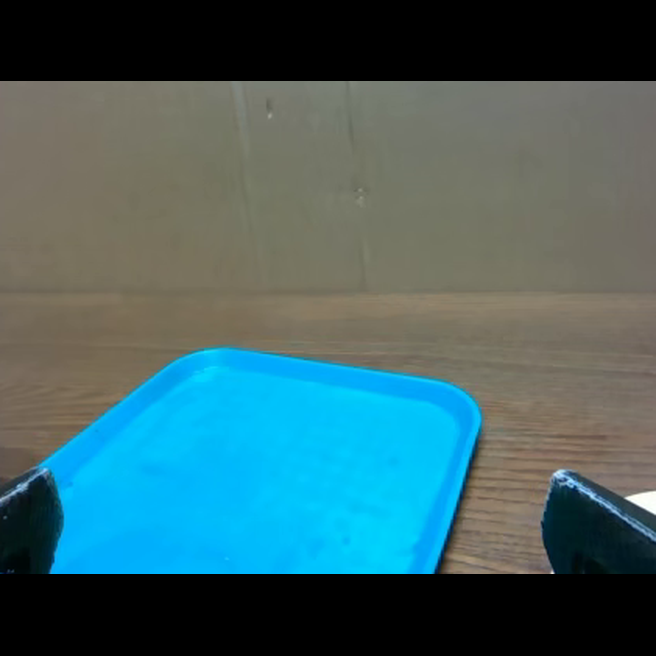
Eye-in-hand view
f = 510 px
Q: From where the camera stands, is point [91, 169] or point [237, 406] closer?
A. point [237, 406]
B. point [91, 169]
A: A
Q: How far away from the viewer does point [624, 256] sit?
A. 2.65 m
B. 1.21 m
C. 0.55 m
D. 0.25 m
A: C
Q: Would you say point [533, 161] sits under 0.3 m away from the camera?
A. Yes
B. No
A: B
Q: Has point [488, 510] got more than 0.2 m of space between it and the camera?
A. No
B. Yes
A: B
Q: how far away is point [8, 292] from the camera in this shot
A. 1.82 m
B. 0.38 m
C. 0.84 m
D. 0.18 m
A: C
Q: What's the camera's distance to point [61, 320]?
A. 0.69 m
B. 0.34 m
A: A
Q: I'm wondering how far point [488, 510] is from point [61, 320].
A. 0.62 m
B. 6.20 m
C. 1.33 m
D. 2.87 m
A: A
